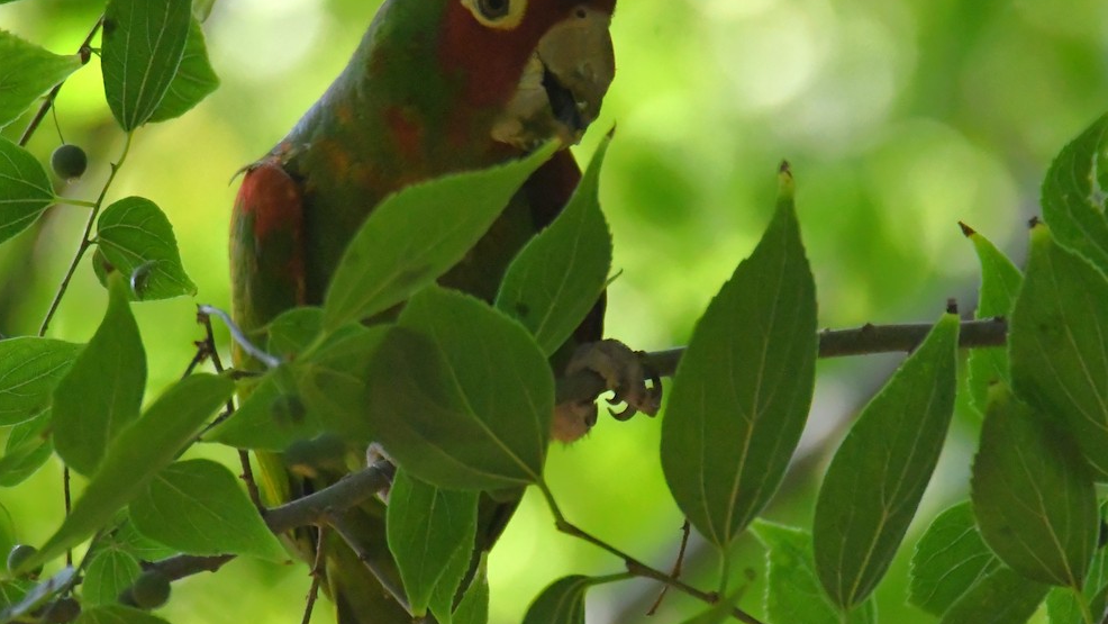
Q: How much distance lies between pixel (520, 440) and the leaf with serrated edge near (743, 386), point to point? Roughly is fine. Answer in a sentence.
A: The leaf with serrated edge near (743, 386) lies at a distance from pixel (520, 440) of about 0.05 metres.
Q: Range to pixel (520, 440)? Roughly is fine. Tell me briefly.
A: The z-distance from the camera to pixel (520, 440) is 0.44 metres.
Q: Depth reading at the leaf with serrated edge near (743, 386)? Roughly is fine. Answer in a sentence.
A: Along the camera's viewing axis, the leaf with serrated edge near (743, 386) is 0.44 metres out.
